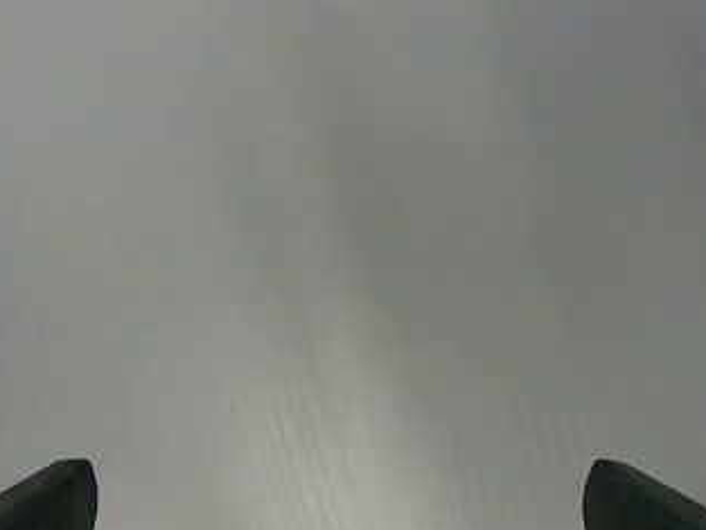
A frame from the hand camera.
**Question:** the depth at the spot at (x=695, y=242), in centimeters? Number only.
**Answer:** 26.3

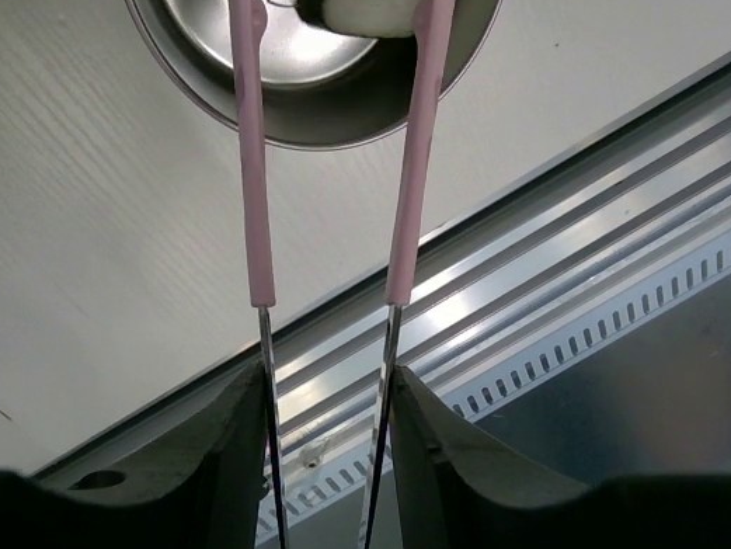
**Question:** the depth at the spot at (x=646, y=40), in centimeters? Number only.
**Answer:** 27.5

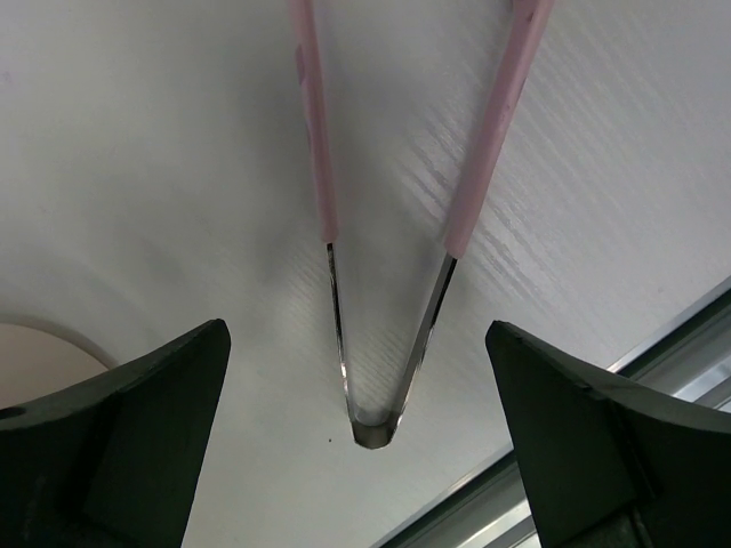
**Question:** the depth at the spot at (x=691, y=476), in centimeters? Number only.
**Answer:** 6.1

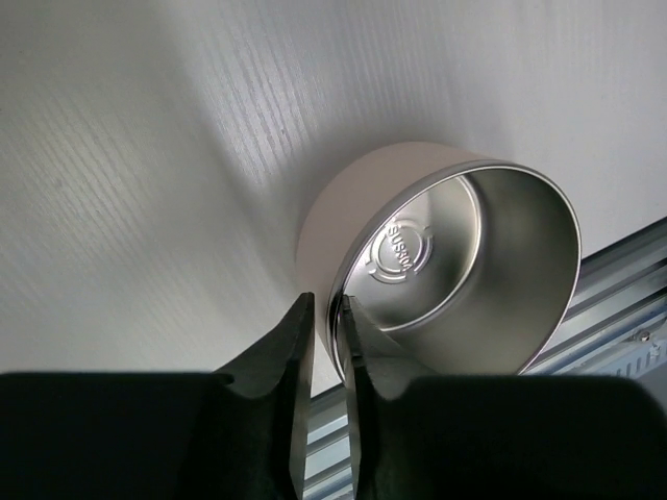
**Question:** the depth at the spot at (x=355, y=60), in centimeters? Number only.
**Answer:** 17.2

